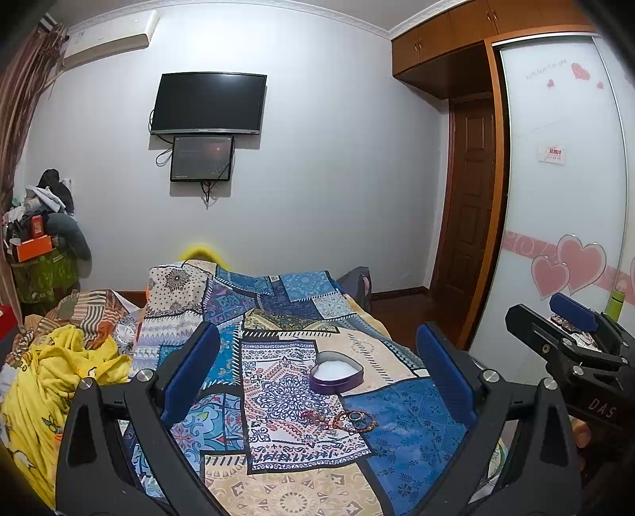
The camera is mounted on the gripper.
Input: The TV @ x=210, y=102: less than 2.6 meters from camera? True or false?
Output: True
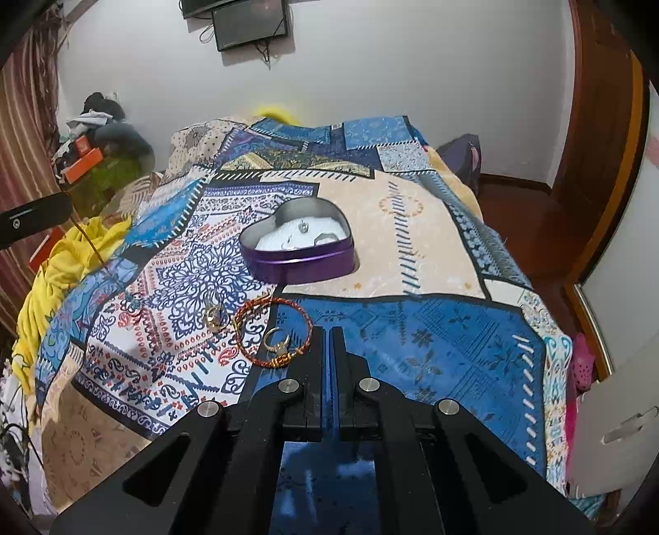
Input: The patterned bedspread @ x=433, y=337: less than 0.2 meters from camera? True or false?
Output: True
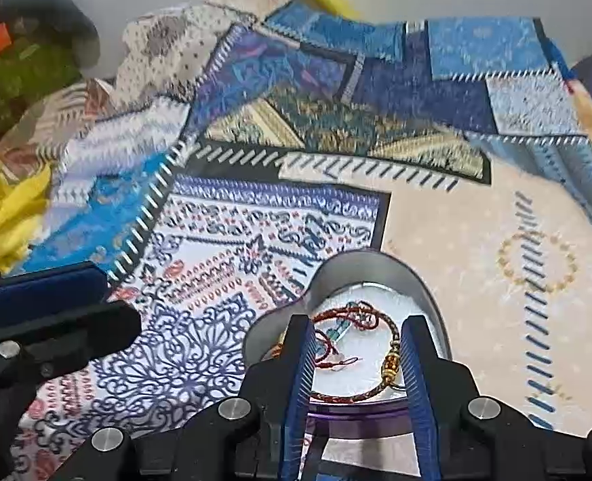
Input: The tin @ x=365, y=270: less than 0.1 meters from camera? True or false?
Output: False
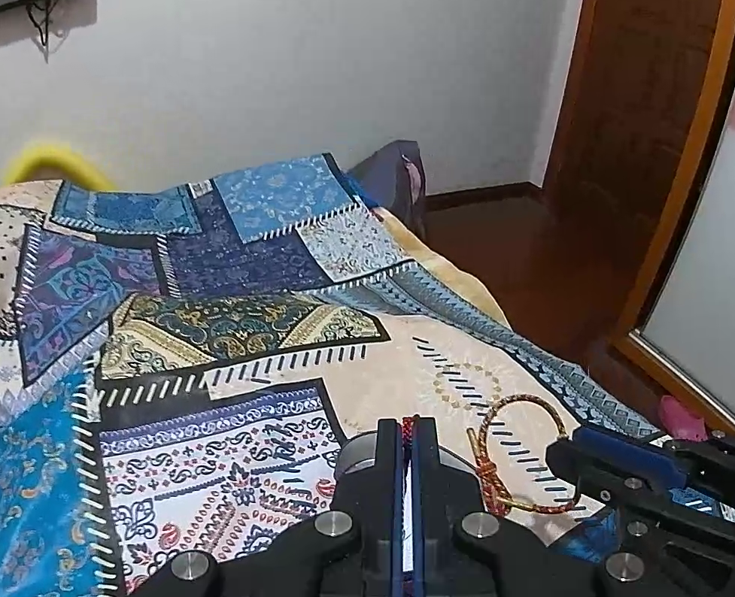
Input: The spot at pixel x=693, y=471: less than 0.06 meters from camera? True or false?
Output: False
